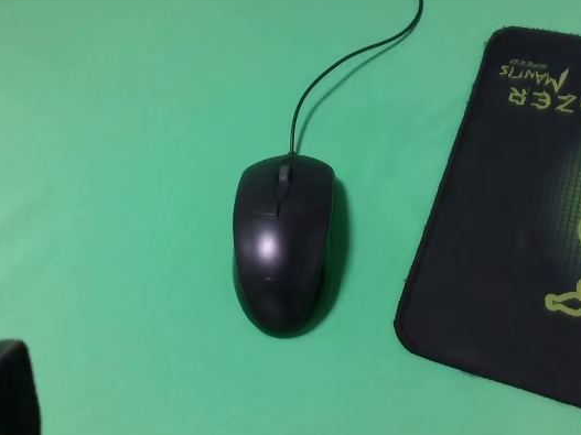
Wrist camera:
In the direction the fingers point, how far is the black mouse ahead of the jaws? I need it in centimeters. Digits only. 23.4
